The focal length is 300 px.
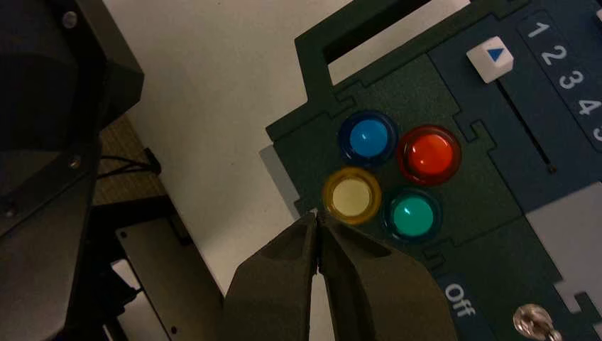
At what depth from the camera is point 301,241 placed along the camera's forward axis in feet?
0.34

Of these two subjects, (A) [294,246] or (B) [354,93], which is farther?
(B) [354,93]

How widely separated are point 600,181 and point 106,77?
0.884 ft

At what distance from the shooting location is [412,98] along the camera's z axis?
0.537ft

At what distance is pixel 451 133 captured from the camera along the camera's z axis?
158 millimetres

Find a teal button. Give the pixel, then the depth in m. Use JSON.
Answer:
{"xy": [412, 215], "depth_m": 0.157}

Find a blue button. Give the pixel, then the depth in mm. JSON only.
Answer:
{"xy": [366, 137], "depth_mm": 161}

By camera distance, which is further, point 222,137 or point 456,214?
point 222,137

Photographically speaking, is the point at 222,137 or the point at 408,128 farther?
the point at 222,137

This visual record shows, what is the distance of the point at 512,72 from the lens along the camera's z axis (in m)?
0.15

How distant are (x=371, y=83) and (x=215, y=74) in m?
0.17

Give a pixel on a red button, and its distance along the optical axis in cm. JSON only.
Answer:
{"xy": [429, 155], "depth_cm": 15.5}

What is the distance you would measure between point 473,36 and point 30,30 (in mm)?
224

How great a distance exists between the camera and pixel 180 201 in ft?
0.96

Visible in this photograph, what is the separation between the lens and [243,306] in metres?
0.07

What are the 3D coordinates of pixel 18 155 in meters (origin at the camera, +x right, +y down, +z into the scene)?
(-0.154, -0.009, 0.166)

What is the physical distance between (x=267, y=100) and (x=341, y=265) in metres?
0.20

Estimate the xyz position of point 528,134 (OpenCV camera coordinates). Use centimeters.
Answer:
(11.8, -1.9, 15.2)

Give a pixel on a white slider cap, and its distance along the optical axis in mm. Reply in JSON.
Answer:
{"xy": [492, 60], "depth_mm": 143}

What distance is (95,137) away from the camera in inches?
7.16

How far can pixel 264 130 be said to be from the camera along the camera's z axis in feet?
0.89
